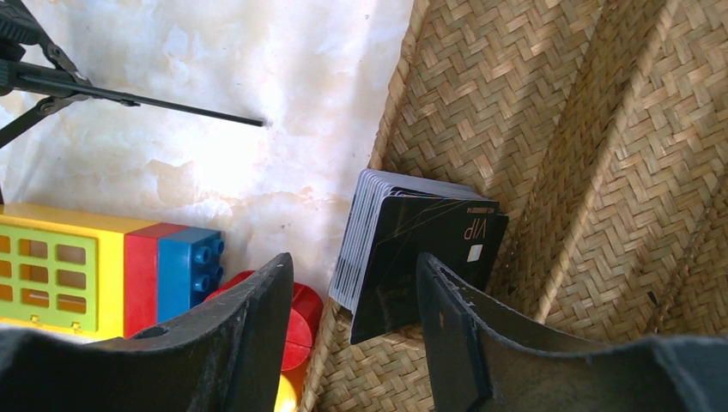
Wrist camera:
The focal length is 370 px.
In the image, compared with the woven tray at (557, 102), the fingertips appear lower.
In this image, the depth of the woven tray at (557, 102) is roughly 7.5 inches.
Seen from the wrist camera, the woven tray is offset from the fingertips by 4.1 inches to the right.
